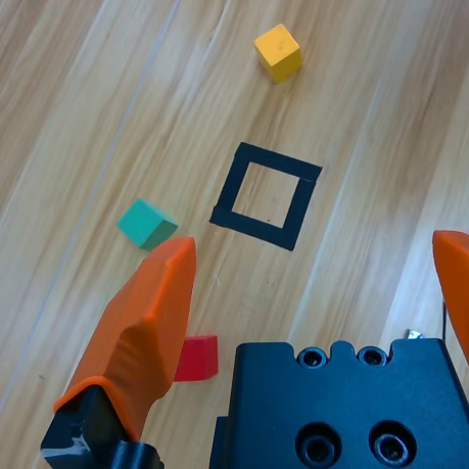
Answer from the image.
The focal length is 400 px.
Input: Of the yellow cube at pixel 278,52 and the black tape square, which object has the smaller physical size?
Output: the yellow cube
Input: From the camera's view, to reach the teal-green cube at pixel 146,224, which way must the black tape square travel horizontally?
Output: left
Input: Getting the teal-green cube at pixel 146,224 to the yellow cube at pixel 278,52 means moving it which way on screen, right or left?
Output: right
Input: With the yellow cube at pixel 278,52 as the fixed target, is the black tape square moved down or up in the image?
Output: up
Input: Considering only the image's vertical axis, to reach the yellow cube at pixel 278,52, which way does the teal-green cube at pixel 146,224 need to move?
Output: up
